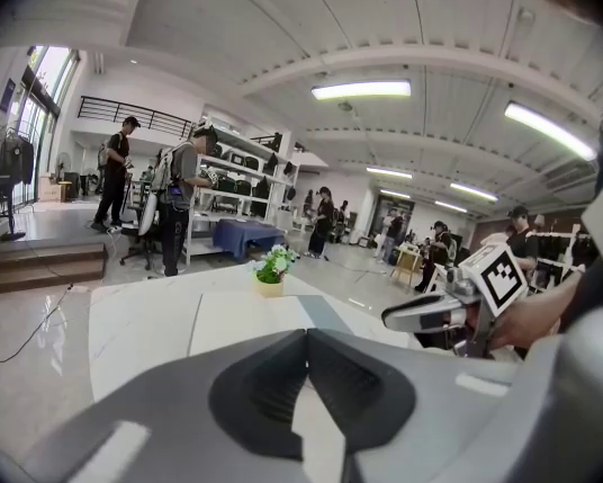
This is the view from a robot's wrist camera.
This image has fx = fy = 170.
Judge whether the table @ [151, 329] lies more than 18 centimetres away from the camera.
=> yes
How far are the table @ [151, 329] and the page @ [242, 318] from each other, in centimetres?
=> Roughly 23 centimetres in a straight line.
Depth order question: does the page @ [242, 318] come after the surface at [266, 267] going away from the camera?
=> no
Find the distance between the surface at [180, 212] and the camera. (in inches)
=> Roughly 57 inches.
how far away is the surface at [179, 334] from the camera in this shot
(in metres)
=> Maybe 0.29 metres.
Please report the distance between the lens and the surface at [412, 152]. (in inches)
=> Close to 127 inches.
